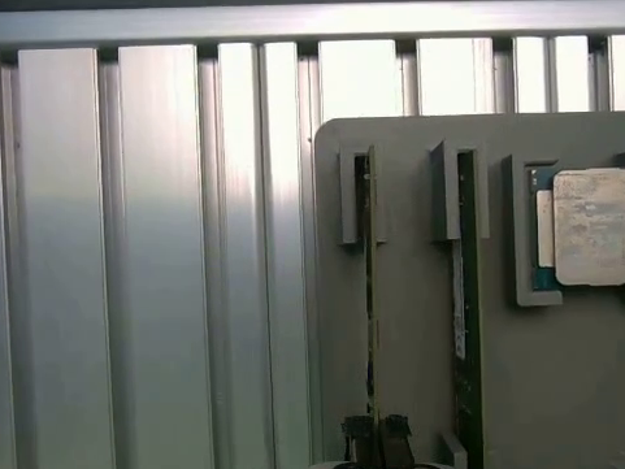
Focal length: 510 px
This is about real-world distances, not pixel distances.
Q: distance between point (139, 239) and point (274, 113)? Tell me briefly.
Roughly 2.9 inches.
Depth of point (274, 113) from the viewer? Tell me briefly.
Close to 8.3 inches.
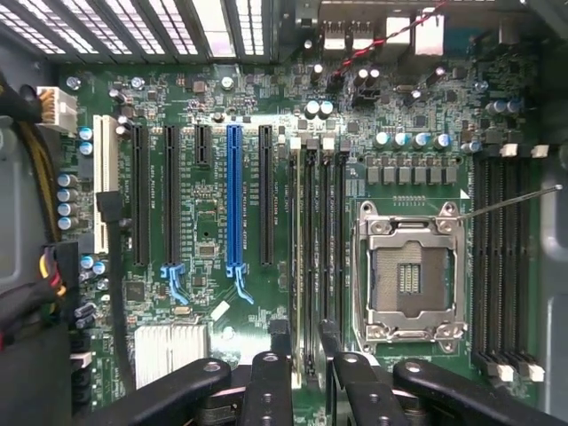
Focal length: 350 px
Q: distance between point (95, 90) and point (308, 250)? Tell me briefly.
Roughly 6.9 inches.
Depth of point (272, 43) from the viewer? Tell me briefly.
Close to 8.1 inches.
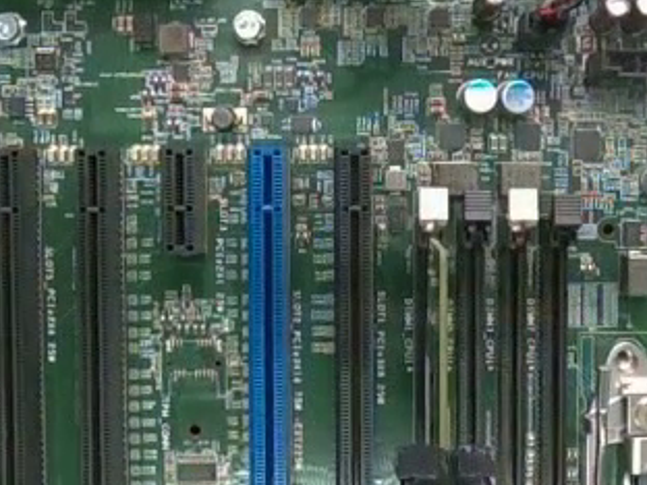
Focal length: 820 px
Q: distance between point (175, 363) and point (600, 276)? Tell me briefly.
Roughly 4.3 inches.
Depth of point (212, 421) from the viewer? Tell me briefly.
Close to 8.2 inches.
